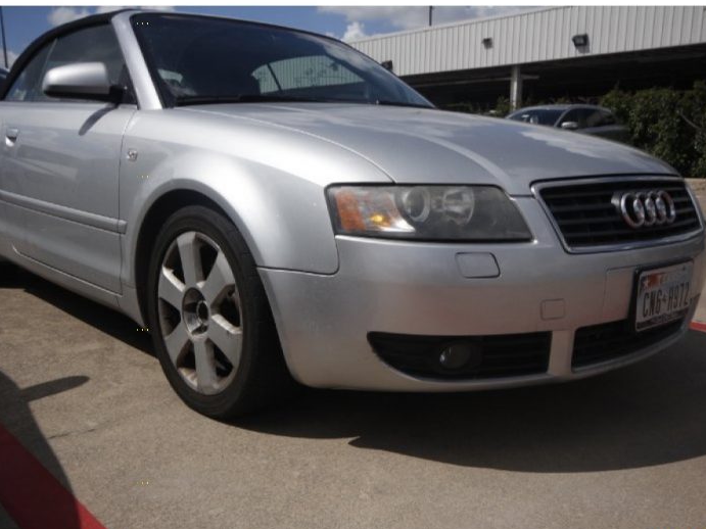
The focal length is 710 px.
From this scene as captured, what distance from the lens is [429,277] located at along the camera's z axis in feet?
6.46

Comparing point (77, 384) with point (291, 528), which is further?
point (77, 384)

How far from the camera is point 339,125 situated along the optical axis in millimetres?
2386

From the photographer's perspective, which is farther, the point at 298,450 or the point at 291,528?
the point at 298,450

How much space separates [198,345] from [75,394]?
1.91ft

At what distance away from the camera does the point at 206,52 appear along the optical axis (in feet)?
9.89

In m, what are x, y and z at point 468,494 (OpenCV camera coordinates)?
(0.32, 0.65, 2.00)

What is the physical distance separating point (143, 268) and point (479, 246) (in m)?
1.35

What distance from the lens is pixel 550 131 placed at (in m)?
2.79

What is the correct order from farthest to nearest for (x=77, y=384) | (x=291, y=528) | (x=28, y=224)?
(x=28, y=224)
(x=77, y=384)
(x=291, y=528)

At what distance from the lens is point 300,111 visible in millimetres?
2629

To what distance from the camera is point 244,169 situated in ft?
7.29

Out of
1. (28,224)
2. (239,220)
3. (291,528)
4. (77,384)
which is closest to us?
(291,528)

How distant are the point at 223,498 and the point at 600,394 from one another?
60.5 inches

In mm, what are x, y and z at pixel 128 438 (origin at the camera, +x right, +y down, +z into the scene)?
(-732, 567, 2306)

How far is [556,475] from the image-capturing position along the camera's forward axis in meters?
2.12

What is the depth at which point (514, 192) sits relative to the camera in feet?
6.89

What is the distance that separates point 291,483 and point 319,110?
138 cm

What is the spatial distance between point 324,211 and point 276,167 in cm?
23

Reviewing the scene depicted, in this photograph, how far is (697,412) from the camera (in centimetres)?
262

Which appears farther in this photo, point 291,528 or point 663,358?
point 663,358

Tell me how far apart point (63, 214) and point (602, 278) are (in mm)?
2212

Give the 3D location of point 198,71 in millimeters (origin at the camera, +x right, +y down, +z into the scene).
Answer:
(-628, -783, 2911)
